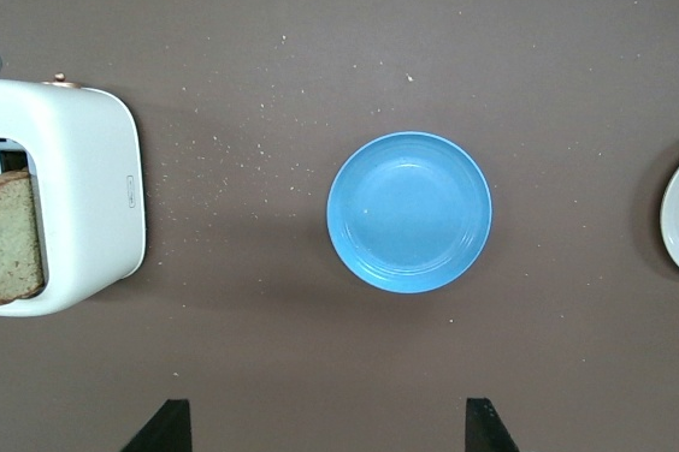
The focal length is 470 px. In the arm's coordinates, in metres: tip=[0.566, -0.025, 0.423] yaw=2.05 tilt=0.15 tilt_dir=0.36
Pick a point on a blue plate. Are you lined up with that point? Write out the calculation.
Blue plate: pixel (408, 212)
Going straight down, the gripper lands at: (356, 201)
Gap right in the picture ≈ 0.065 m
Gap up in the picture ≈ -0.014 m
Picture right, in the arm's axes = (cos(yaw), sin(yaw)) = (cos(2.05), sin(2.05)) = (-0.461, 0.887)
Picture up, in the arm's axes = (-sin(yaw), cos(yaw)) = (-0.887, -0.461)
Move = gap right · picture right + gap up · picture up = 0.065 · (-0.461, 0.887) + (-0.014) · (-0.887, -0.461) = (-0.018, 0.064) m
Target = tip + move = (0.566, -0.025) + (-0.018, 0.064) = (0.548, 0.039) m
Distance to move = √((-0.018)² + 0.064²) = 0.066 m
Lined up (within 0.02 m)? 0.066 ≥ 0.02, so no
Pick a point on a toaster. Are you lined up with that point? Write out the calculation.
Toaster: pixel (84, 197)
Going straight down, the gripper lands at: (356, 201)
Gap right in the picture ≈ -0.260 m
Gap up in the picture ≈ 0.031 m
Picture right, in the arm's axes = (cos(yaw), sin(yaw)) = (cos(2.05), sin(2.05)) = (-0.461, 0.887)
Picture up, in the arm's axes = (-sin(yaw), cos(yaw)) = (-0.887, -0.461)
Move = gap right · picture right + gap up · picture up = -0.260 · (-0.461, 0.887) + 0.031 · (-0.887, -0.461) = (0.092, -0.245) m
Target = tip + move = (0.566, -0.025) + (0.092, -0.245) = (0.658, -0.270) m
Distance to move = √(0.092² + (-0.245)²) = 0.262 m
Lined up (within 0.02 m)? 0.262 ≥ 0.02, so no
